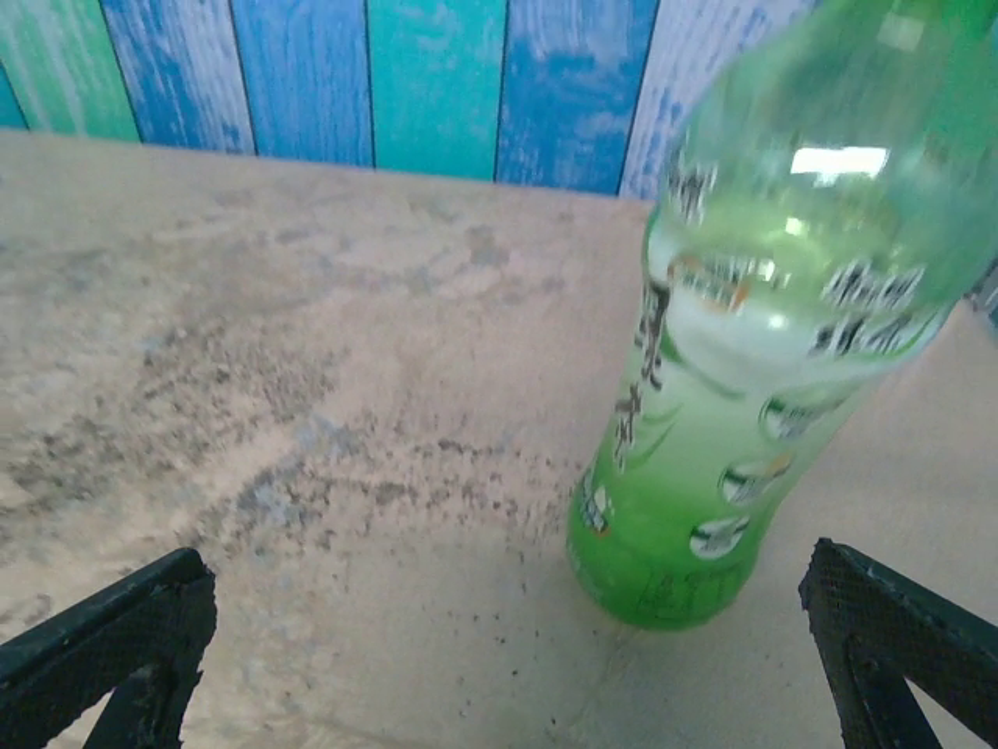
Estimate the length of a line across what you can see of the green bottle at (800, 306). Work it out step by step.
Real size ≈ 5.9 cm
Opposite edges: (659, 197), (885, 372)
Apparent size = √((885 - 659)² + (372 - 197)²) = 286 px
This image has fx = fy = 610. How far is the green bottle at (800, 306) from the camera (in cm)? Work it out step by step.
Distance from the camera = focal length × real size / apparent size = 610 × 5.9 / 286 = 12.6 cm
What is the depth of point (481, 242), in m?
0.398
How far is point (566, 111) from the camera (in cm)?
43.4
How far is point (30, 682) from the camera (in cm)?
6.2
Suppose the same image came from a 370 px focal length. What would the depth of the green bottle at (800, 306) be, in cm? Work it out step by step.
Distance from the camera = focal length × real size / apparent size = 370 × 5.9 / 286 = 7.6 cm
